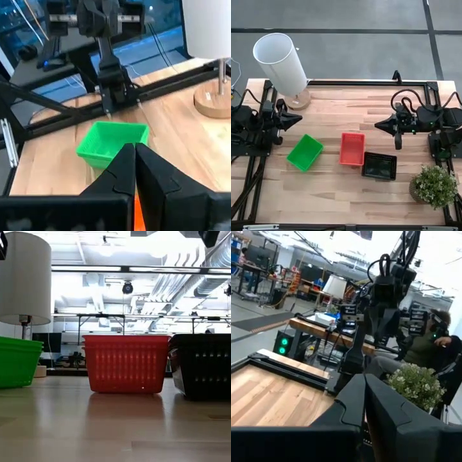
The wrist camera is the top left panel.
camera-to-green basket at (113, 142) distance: 57.0 centimetres
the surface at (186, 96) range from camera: 67.4 centimetres
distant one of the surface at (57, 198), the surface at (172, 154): the surface at (172, 154)
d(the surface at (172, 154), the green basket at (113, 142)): 15.9 centimetres
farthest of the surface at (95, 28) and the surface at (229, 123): the surface at (229, 123)
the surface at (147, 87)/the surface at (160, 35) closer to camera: the surface at (147, 87)
